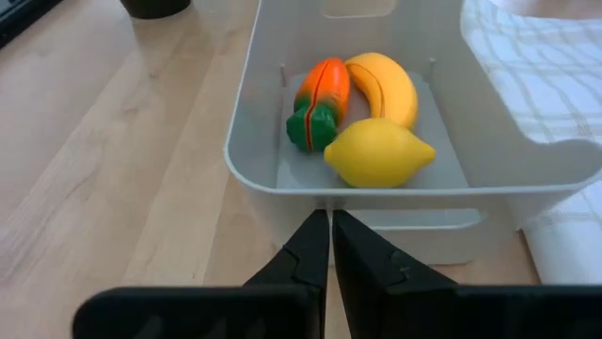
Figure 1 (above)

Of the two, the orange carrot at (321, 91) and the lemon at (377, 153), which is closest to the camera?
the lemon

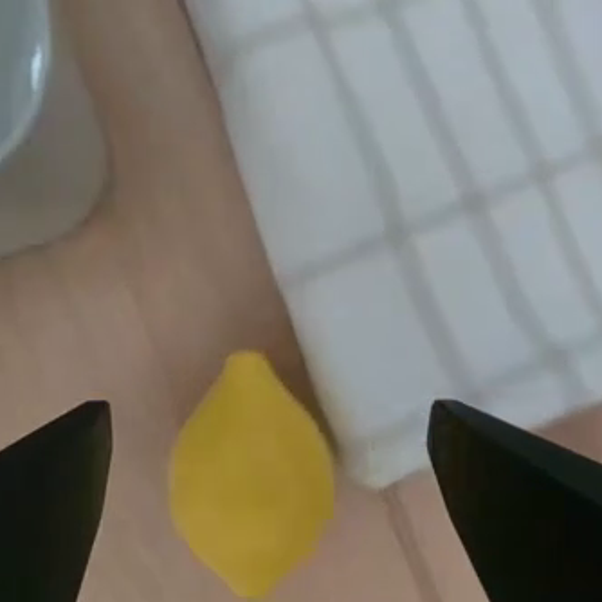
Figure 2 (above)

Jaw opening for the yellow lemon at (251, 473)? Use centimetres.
4.6 cm

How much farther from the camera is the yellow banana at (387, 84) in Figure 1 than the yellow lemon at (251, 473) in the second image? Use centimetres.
6.6 cm

